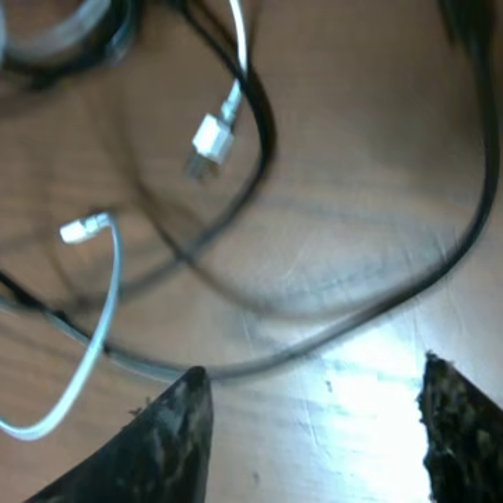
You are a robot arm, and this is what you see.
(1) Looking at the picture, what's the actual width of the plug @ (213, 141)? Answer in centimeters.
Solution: 1.6 cm
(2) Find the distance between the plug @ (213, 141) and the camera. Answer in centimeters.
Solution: 19.4 cm
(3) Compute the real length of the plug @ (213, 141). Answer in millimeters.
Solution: 27 mm
